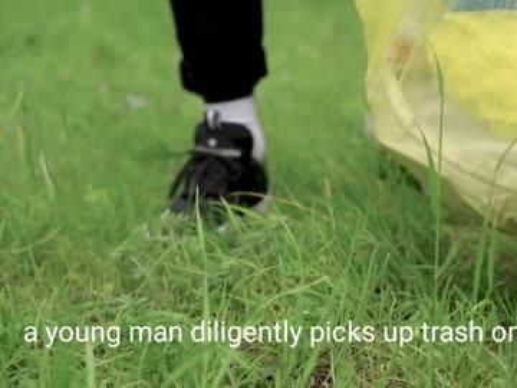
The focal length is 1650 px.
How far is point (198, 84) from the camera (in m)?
2.773
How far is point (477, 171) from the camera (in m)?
2.204
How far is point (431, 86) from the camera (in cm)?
225.8
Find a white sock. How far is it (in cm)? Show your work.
Pixel: (244, 118)
Edges: (226, 101), (264, 157)
Apparent span = √((264 − 226)² + (157 − 101)²) = 68 px
True span ≈ 11.5 cm
Depth = focal length × true span / apparent span = 1650 × 11.5 / 68 = 279.0 cm
